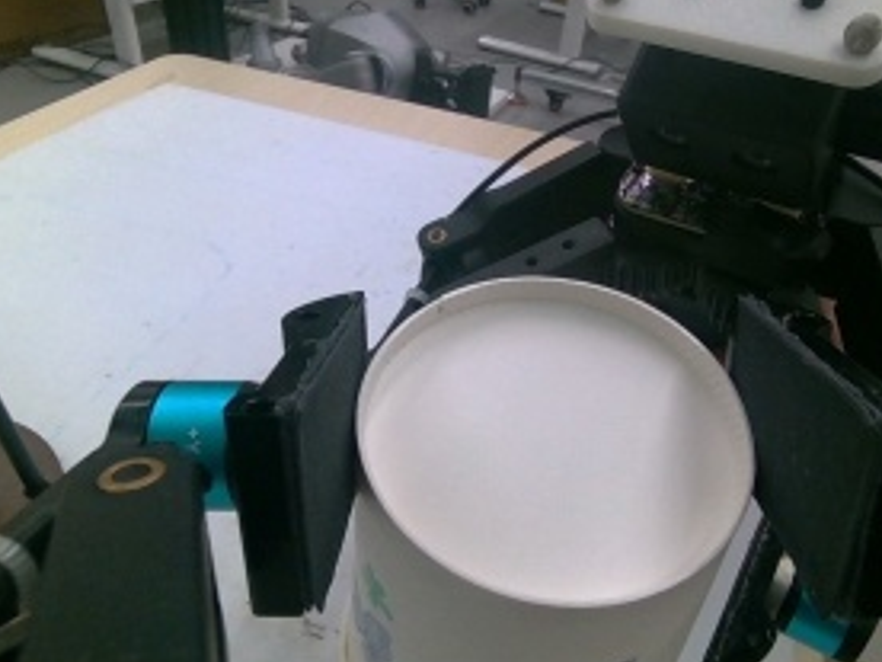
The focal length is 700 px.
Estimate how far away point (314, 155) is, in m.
0.505
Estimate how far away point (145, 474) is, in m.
0.070
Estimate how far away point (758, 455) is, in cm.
9.4
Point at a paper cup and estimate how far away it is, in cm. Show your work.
Position in the image: (557, 455)
Opposite edges: (359, 500), (746, 500)
Span in pixels = 746 − 359 = 387 px
True span ≈ 4.5 cm
Distance = focal length × true span ÷ span in pixels = 700 × 4.5 ÷ 387 = 8.1 cm
